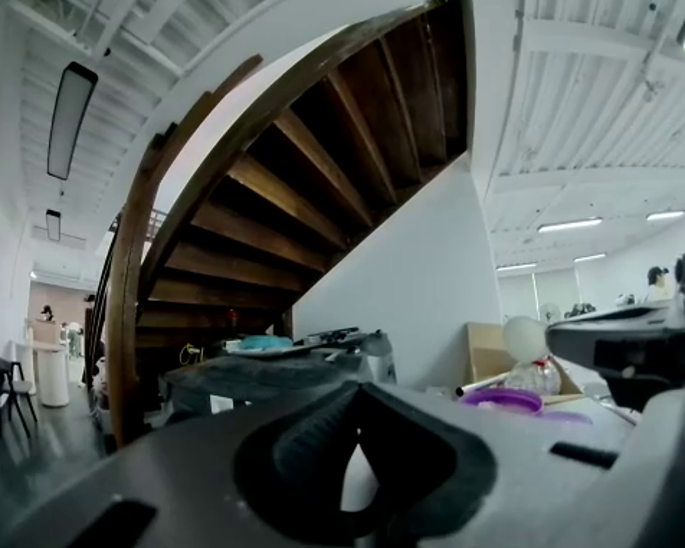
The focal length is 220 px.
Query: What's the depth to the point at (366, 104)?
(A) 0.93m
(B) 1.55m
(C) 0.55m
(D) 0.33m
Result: A
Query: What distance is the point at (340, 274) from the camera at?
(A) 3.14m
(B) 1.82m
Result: B
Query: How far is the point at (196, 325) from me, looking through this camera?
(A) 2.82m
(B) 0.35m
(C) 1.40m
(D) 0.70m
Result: C
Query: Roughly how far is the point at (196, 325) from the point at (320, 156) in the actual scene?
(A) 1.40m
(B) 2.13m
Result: A
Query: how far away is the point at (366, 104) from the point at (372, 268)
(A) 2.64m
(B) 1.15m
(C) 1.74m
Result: B
